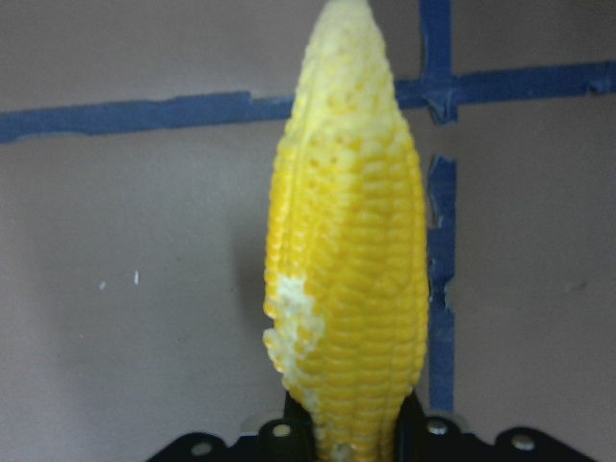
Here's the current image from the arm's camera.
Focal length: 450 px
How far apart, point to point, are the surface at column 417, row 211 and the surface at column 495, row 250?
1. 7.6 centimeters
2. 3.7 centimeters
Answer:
1.
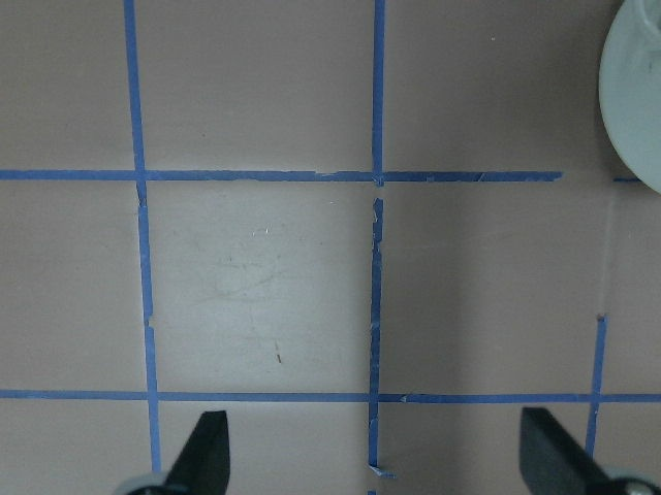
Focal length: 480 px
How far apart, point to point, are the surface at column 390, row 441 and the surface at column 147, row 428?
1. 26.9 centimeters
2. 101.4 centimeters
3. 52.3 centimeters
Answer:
1.
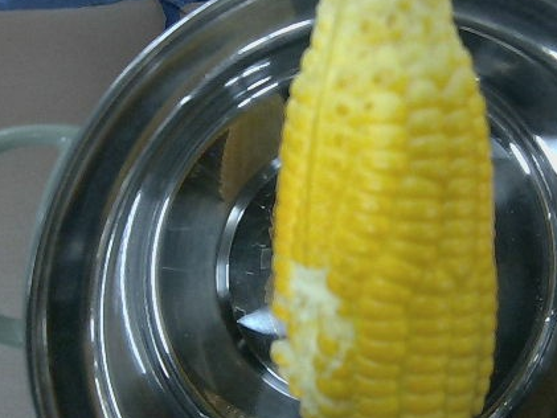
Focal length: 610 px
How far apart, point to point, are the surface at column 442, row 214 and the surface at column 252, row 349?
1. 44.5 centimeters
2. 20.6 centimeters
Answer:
2.
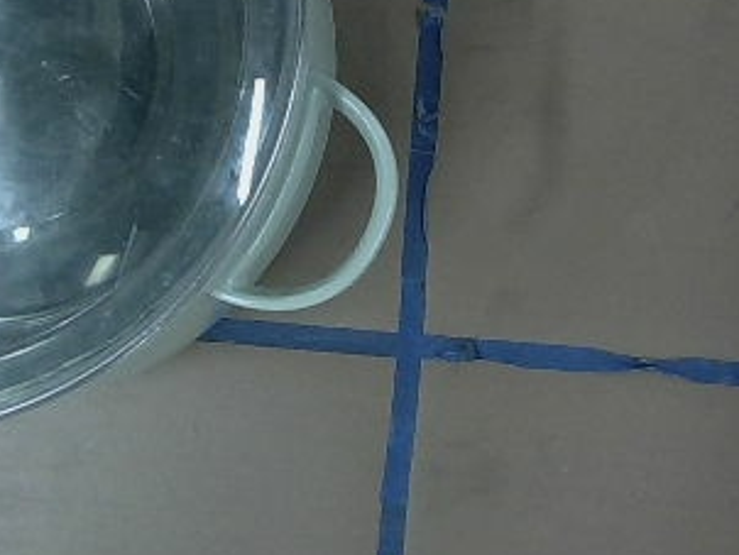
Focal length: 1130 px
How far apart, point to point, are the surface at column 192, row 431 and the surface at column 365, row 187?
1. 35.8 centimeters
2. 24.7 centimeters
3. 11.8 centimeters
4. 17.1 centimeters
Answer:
3.
